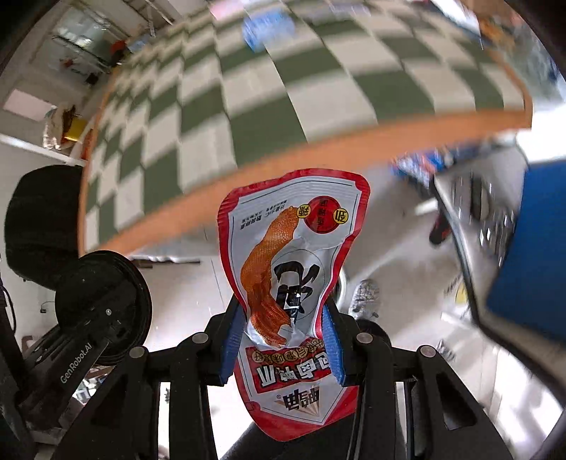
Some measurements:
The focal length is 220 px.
Out of the spot at pixel (394,262) and the spot at pixel (361,127), the one further from the camera is the spot at pixel (394,262).
Out of the spot at pixel (214,90) and the spot at pixel (201,276), the one further from the camera is the spot at pixel (201,276).
Out of the spot at pixel (312,142) and the spot at pixel (465,212), the one further from the camera is the spot at pixel (465,212).
The vector from the spot at pixel (394,262) to the spot at pixel (201,276) has a length of 36.5 inches.
The range from the camera to the spot at pixel (364,97) is 7.1 inches.
The direct distance between the spot at pixel (465,212) and the spot at pixel (364,97) works out to 15.9 inches.
A straight line from the spot at pixel (312,142) to the spot at pixel (214,90) would be 6.8 inches long.
